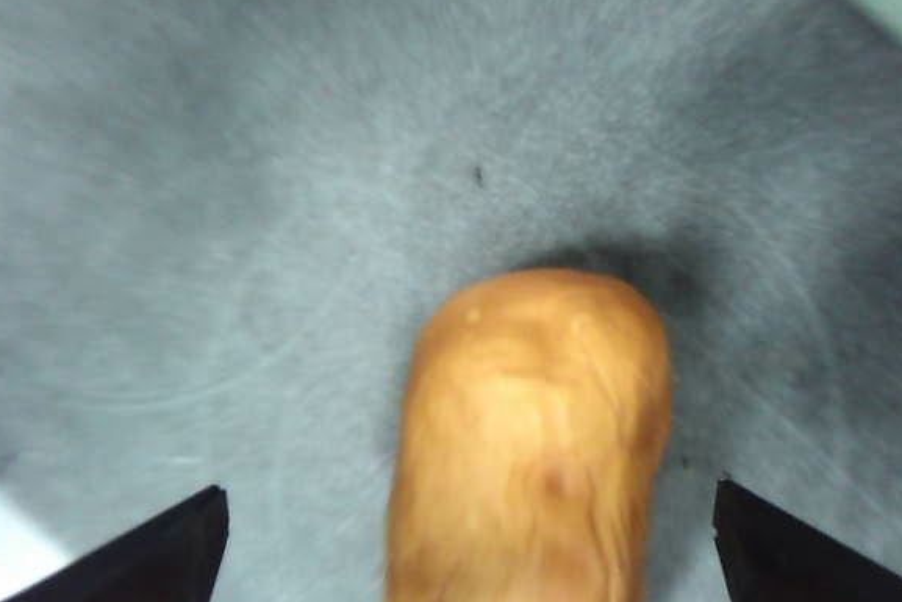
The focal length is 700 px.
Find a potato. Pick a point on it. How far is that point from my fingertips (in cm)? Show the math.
Where the fingertips would meet: at (476, 508), depth ~ 12.3 cm
Potato: at (536, 404), depth ~ 11.1 cm
Ahead = object depth - fingertip depth = 11.1 - 12.3 = -1.2 cm
Right of the fingertips ~ 0.9 cm
Down from the fingertips ~ -1.9 cm
Straight-line distance = sqrt(ahead**2 + right**2 + down**2) = sqrt((-1.2)**2 + 0.9**2 + (-1.9)**2) = 2.4 cm
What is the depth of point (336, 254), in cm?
16.0
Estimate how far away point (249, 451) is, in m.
0.17
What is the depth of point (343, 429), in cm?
16.5
